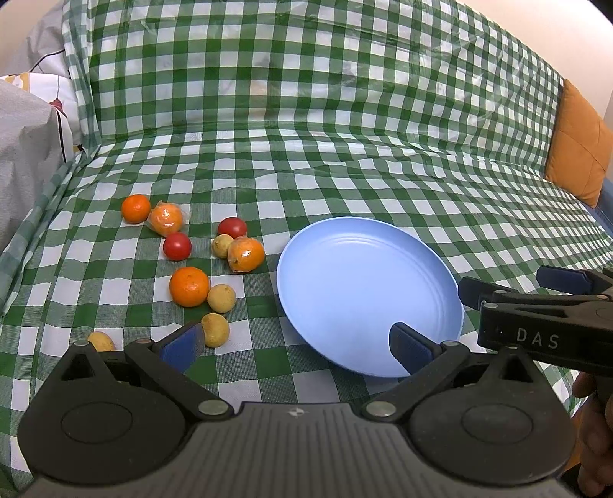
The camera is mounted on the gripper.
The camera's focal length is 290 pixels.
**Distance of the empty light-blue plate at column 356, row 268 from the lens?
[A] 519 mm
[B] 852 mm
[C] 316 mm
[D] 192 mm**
C

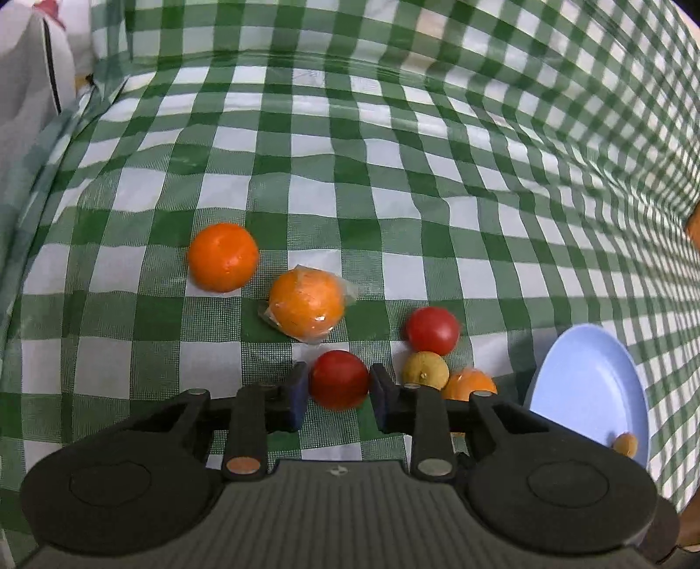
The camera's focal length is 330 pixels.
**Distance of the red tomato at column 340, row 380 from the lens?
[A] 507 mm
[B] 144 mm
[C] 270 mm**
B

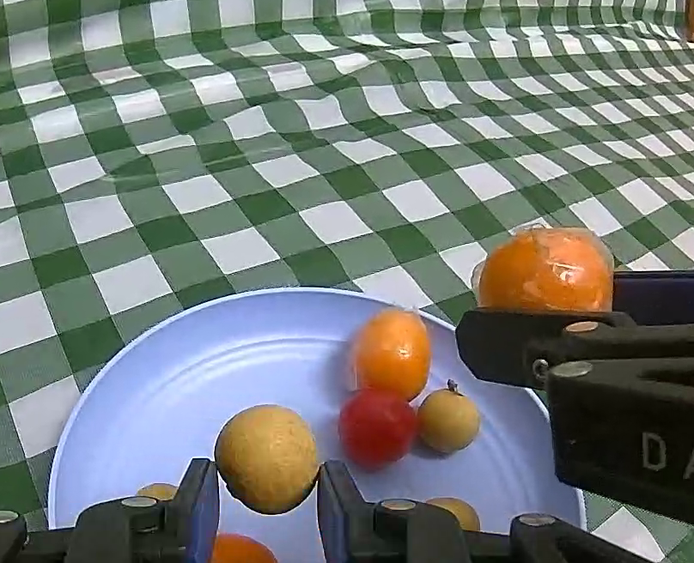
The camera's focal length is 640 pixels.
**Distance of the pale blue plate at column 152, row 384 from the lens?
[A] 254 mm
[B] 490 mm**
A

